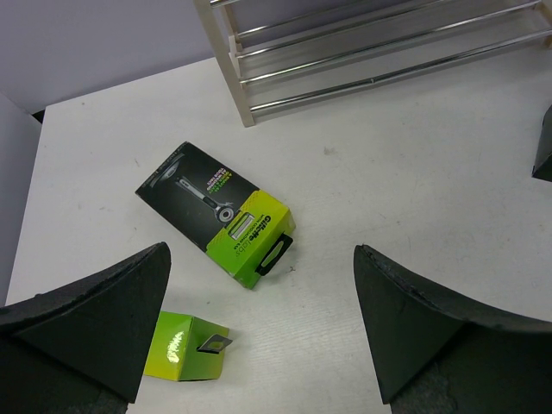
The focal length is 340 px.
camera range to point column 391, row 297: 105 mm
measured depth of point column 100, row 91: 615 mm
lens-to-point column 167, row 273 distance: 149 mm
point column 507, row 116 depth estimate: 431 mm
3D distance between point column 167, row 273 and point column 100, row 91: 592 mm
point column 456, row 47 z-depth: 495 mm
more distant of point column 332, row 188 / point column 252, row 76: point column 252, row 76
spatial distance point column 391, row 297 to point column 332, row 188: 340 mm
